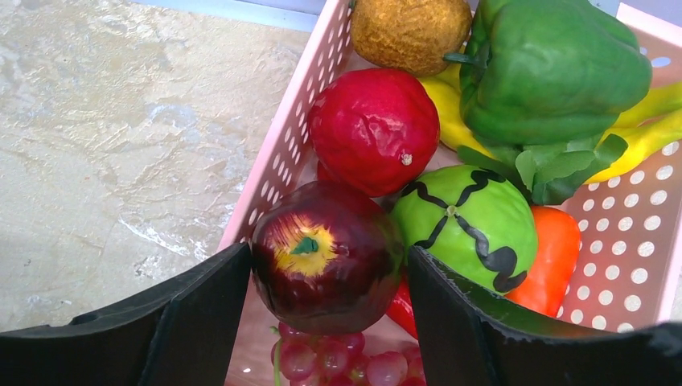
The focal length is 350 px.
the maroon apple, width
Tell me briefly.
The maroon apple is roughly 0.063m across.
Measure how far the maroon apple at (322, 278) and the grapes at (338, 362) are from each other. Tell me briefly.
Straight-line distance, the maroon apple to the grapes: 0.077m.
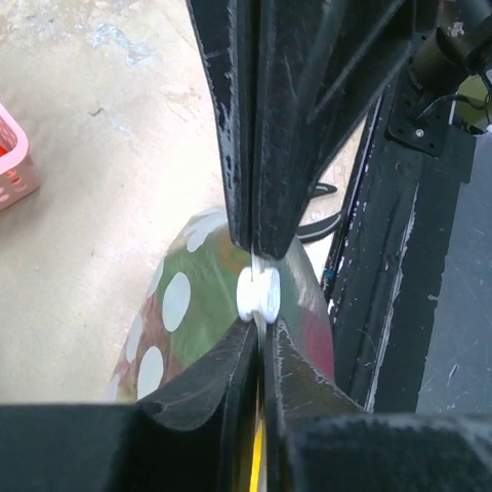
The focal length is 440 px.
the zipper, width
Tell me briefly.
The zipper is roughly 0.013m across.
